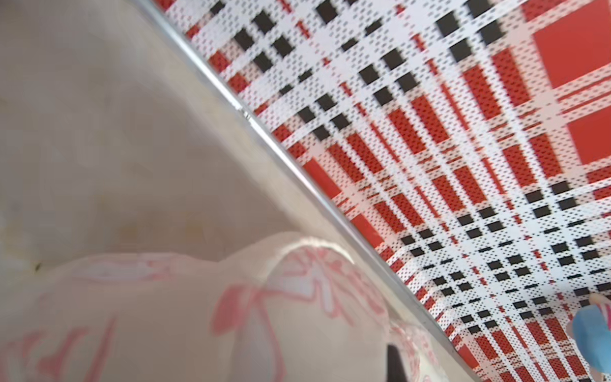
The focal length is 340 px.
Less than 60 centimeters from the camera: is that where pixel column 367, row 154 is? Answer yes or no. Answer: yes
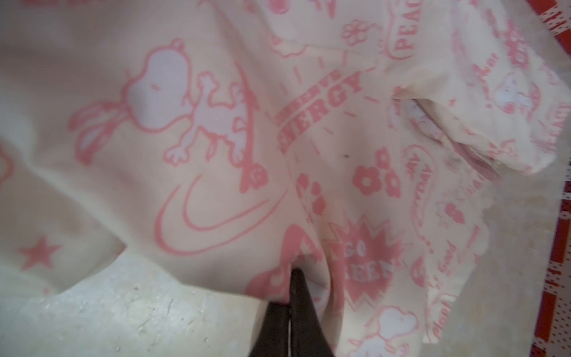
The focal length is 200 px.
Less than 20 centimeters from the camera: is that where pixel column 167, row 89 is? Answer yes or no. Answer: yes
